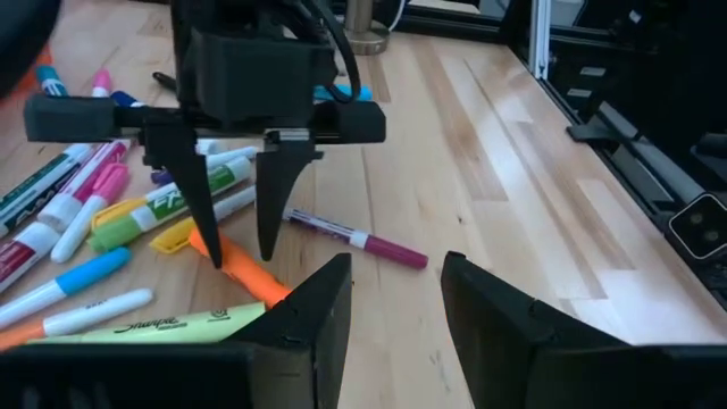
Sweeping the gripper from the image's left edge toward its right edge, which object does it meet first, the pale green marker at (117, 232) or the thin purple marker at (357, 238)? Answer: the pale green marker
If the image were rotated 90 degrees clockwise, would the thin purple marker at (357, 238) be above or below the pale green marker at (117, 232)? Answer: below
